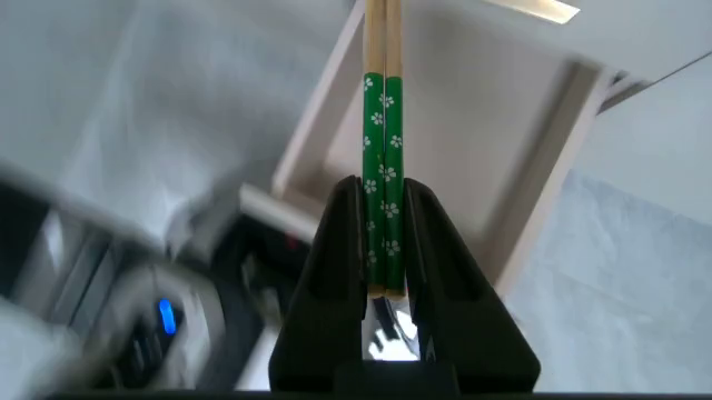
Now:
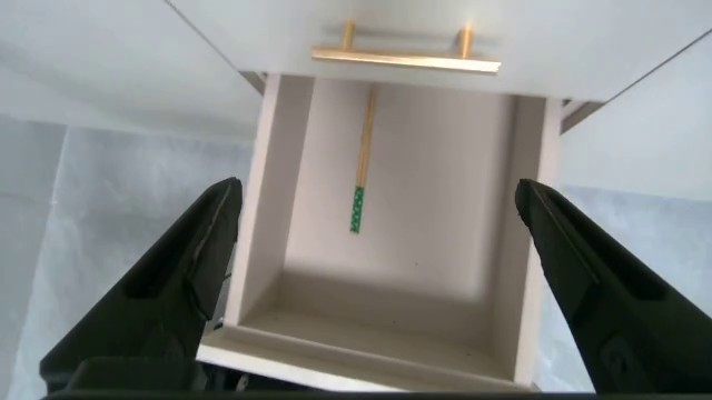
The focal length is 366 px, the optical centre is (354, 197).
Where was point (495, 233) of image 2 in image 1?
[513, 185]
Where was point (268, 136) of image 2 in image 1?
[349, 40]
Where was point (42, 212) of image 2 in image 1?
[104, 76]
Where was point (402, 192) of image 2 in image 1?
[443, 129]
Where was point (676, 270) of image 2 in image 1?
[658, 279]
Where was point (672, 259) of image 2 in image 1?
[658, 268]
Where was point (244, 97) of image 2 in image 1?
[331, 4]
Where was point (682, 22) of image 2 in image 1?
out of view
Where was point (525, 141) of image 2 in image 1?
[567, 108]
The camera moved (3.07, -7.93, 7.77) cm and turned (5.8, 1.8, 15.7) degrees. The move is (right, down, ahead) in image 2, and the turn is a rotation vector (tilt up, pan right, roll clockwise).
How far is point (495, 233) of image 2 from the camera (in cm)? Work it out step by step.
Same point in image 1: (513, 185)
Lens distortion: small
Without the rotation = (513, 185) rotated by (-5.8, -1.8, -15.7) degrees = (495, 181)
Shift in y = 181 - 233 = -52 px
Pixels from centre = 181 - 197 = -16 px
Depth = (focal length × move down - pixels from centre × move ahead) / shift = (366 × (-7.93) - (-16) × 7.77) / (-52) = (-2902.38 - (-124.32)) / (-52) = -2778.06 / (-52) = 53.4 cm
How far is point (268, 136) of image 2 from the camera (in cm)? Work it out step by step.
Same point in image 1: (349, 40)
Lens distortion: small
Without the rotation = (349, 40) rotated by (-5.8, -1.8, -15.7) degrees = (302, 90)
Shift in y = 90 - 136 = -46 px
Pixels from centre = 90 - 197 = -107 px
Depth = (focal length × move down - pixels from centre × move ahead) / shift = (366 × (-7.93) - (-107) × 7.77) / (-46) = (-2902.38 - (-831.39)) / (-46) = -2070.99 / (-46) = 45.0 cm
